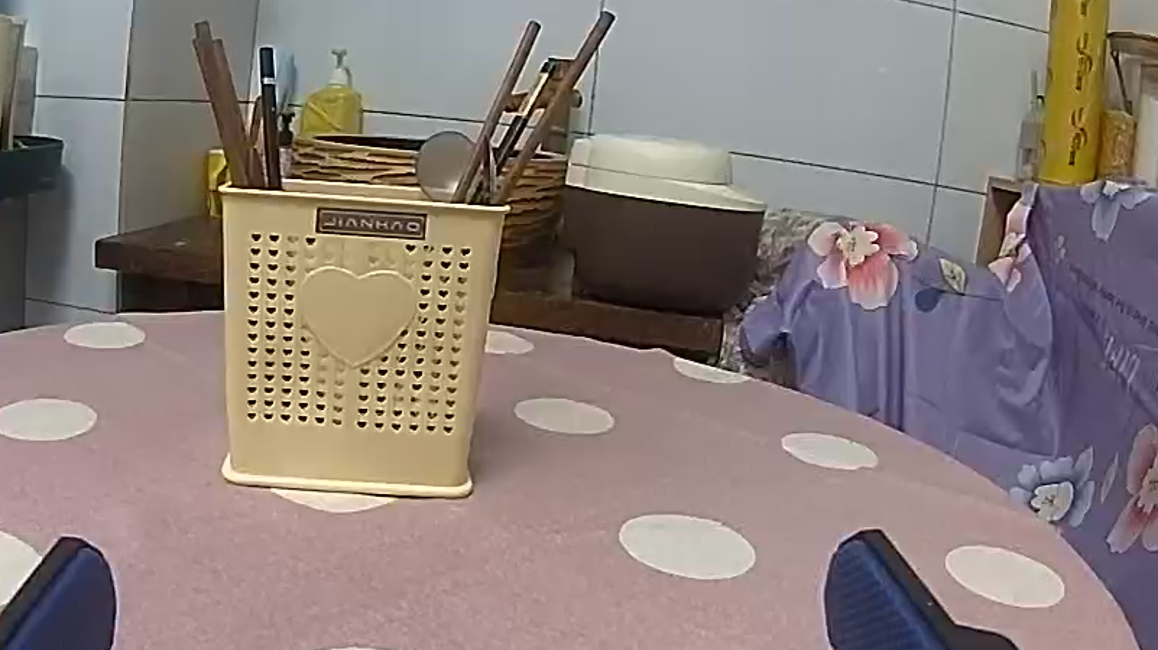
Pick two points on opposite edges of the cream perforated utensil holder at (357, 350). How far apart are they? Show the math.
Actual size ≈ 13.0 cm
Edges: (224, 330), (481, 346)
Size in the image = √((481 - 224)² + (346 - 330)²) = 257 px
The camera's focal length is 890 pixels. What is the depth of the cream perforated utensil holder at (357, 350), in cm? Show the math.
Depth = focal length × actual size / size in the image = 890 × 13.0 / 257 = 45.0 cm
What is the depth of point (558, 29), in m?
1.41
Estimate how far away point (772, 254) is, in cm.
109.4
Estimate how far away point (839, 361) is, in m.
0.91
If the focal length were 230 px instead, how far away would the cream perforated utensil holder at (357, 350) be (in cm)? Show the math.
Depth = focal length × actual size / size in the image = 230 × 13.0 / 257 = 11.6 cm
